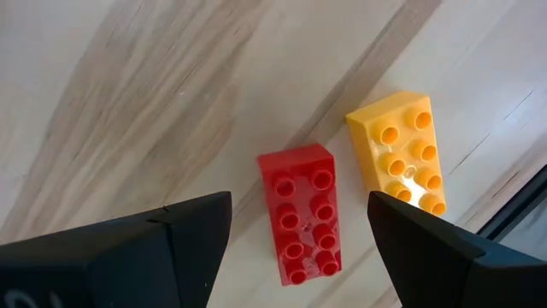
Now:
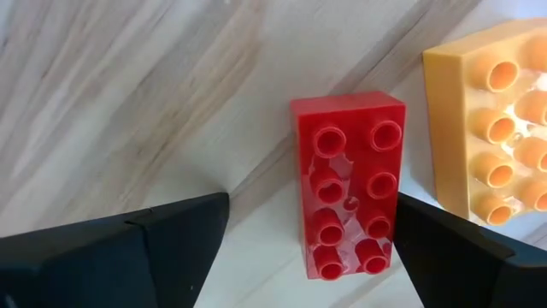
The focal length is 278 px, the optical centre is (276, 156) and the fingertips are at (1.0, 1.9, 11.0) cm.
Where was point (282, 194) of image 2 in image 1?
[258, 224]
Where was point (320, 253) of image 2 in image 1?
[288, 265]
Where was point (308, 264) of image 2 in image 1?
[281, 275]
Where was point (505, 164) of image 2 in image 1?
[404, 189]
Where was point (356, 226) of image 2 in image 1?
[312, 242]
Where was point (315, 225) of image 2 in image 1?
[282, 244]
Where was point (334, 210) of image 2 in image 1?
[295, 233]
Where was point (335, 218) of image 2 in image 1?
[296, 238]
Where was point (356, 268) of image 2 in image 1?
[317, 273]
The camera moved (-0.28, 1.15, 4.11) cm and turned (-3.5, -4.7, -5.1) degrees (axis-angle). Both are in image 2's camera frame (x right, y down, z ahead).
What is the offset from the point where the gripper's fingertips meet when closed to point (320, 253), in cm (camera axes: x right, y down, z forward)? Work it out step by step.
Same point in image 1: (288, 265)
Lens distortion: small
Corrected for the turn = (288, 265) rotated by (3.5, 4.7, 5.1) degrees = (302, 248)
Shift in x = 302 − 320 = -18 px
Pixels from centre = 302 − 276 = 26 px
Depth = (focal length × move right − pixels from centre × move ahead) ÷ shift = (278 × (-0.28) − 26 × 4.11) ÷ (-18) = (-77.84 − 106.86) ÷ (-18) = -184.7 ÷ (-18) = 10.3 cm
Right of the camera = (x − centre x) × depth ÷ focal length = (320 − 276) × 10.3 ÷ 278 = 1.6 cm
Down from the camera = (y − centre y) × depth ÷ focal length = (253 − 156) × 10.3 ÷ 278 = 3.6 cm
Offset = (right, down, depth) − fingertips = (1.6, 3.6, 10.3) − (1.0, 1.9, 11.0) = (0.6, 1.7, -0.7) cm
Would the fingertips close on that exact spot? maybe
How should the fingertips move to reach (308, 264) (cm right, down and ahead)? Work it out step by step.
Same point in image 1: (281, 275)
Lens distortion: small
Corrected for the turn = (281, 275) rotated by (3.5, 4.7, 5.1) degrees = (294, 257)
Shift in x = 294 − 308 = -14 px
Pixels from centre = 294 − 276 = 18 px
Depth = (focal length × move right − pixels from centre × move ahead) ÷ shift = (278 × (-0.28) − 18 × 4.11) ÷ (-14) = (-77.84 − 73.98) ÷ (-14) = -151.82 ÷ (-14) = 10.8 cm
Right of the camera = (x − centre x) × depth ÷ focal length = (308 − 276) × 10.8 ÷ 278 = 1.2 cm
Down from the camera = (y − centre y) × depth ÷ focal length = (264 − 156) × 10.8 ÷ 278 = 4.2 cm
Offset = (right, down, depth) − fingertips = (1.2, 4.2, 10.8) − (1.0, 1.9, 11.0) = (0.2, 2.3, -0.2) cm
Would the fingertips close on that exact spot? no
